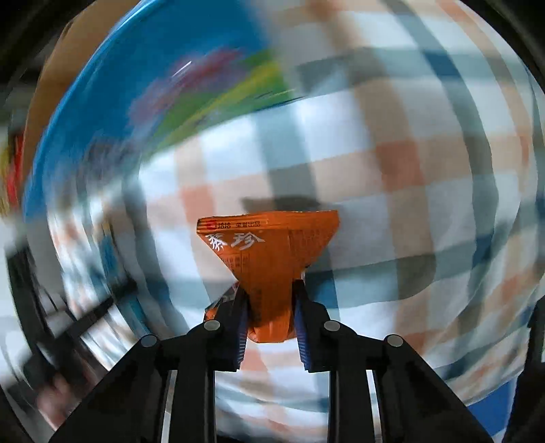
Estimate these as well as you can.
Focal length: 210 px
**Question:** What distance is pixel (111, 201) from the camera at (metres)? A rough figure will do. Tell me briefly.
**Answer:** 0.18 meters from the camera.

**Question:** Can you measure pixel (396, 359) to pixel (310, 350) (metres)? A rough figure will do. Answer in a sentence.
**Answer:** They're about 0.03 meters apart.

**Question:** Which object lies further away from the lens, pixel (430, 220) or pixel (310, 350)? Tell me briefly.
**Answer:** Pixel (430, 220).

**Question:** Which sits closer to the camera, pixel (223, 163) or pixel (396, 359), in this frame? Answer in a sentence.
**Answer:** Pretty sure it's pixel (396, 359).

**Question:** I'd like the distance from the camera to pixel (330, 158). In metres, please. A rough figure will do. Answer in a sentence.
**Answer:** Its depth is about 0.12 meters.

